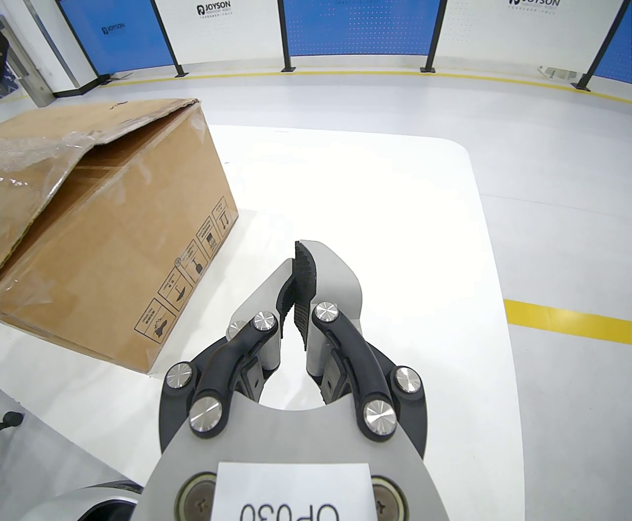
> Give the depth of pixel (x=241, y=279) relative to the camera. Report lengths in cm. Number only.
29.9
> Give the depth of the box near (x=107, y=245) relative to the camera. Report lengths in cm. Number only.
17.4
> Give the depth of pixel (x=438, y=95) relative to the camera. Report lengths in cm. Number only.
184.5
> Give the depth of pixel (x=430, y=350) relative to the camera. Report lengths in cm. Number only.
22.4
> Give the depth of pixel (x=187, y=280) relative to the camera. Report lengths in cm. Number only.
27.1
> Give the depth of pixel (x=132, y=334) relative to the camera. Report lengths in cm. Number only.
21.1
